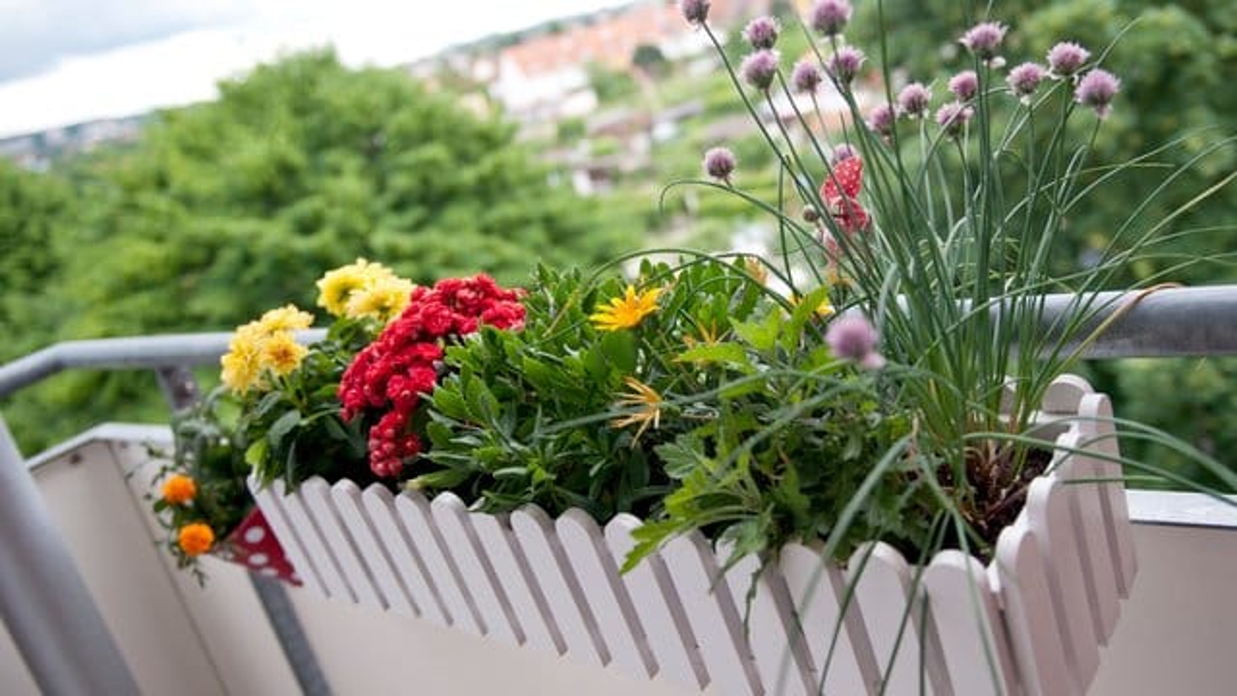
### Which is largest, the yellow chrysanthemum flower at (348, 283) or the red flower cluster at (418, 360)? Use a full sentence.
The larger object between the yellow chrysanthemum flower at (348, 283) and the red flower cluster at (418, 360) turns out to be the red flower cluster.

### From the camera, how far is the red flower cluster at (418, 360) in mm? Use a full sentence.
Relative to the camera, the red flower cluster at (418, 360) sits at a depth of 1167 millimeters.

